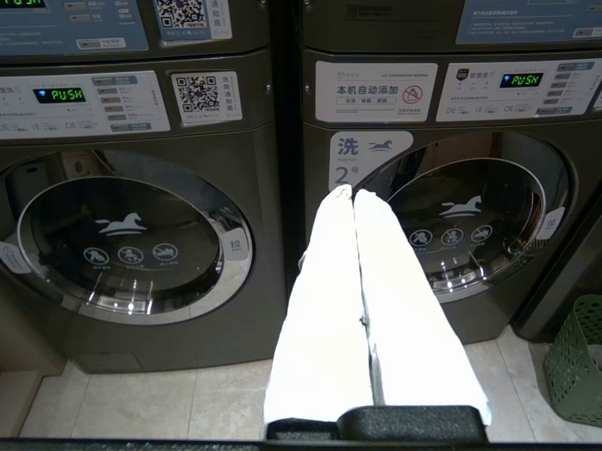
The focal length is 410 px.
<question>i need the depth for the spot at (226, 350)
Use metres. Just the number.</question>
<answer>1.24</answer>
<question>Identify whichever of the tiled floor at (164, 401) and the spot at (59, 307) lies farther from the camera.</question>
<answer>tiled floor at (164, 401)</answer>
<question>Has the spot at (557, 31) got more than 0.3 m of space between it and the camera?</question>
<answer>Yep.</answer>
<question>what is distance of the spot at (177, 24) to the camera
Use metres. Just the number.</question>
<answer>0.58</answer>
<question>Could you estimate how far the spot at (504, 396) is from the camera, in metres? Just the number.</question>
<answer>1.23</answer>
